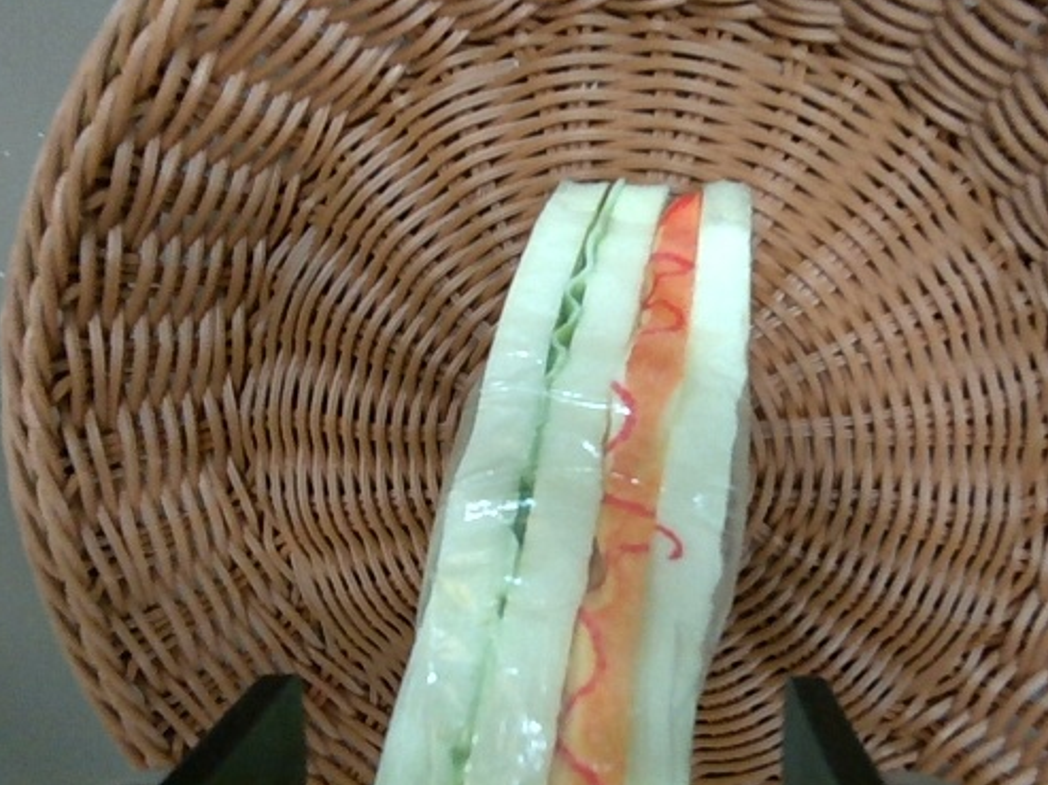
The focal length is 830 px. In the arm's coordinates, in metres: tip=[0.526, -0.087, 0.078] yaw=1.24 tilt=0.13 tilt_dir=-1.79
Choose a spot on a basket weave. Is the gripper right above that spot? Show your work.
Basket weave: at (989, 439)
Where the gripper would land: (550, 690)
Gap right in the picture ~ 0.101 m
Gap up in the picture ~ 0.040 m
Picture right, in the arm's axes = (cos(yaw), sin(yaw)) = (cos(1.24), sin(1.24)) = (0.325, 0.946)
Picture up, in the arm's axes = (-sin(yaw), cos(yaw)) = (-0.946, 0.325)
Move = gap right * picture right + gap up * picture up = 0.101 * (0.325, 0.946) + 0.040 * (-0.946, 0.325) = (-0.005, 0.109) m
Target = tip + move = (0.526, -0.087) + (-0.005, 0.109) = (0.521, 0.022) m
Distance to move = sqrt((-0.005)**2 + 0.109**2) = 0.109 m
Lined up (within 0.02 m)? 0.109 >= 0.02, so no
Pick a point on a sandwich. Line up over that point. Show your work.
Sandwich: at (583, 607)
Where the gripper would land: (550, 690)
Gap right in the picture ~ 0.010 m
Gap up in the picture ~ 0.028 m
Picture right, in the arm's axes = (cos(yaw), sin(yaw)) = (cos(1.24), sin(1.24)) = (0.325, 0.946)
Picture up, in the arm's axes = (-sin(yaw), cos(yaw)) = (-0.946, 0.325)
Move = gap right * picture right + gap up * picture up = 0.010 * (0.325, 0.946) + 0.028 * (-0.946, 0.325) = (-0.023, 0.019) m
Target = tip + move = (0.526, -0.087) + (-0.023, 0.019) = (0.503, -0.068) m
Distance to move = sqrt((-0.023)**2 + 0.019**2) = 0.030 m
Lined up before moving (within 0.02 m)? 0.030 >= 0.02, so no
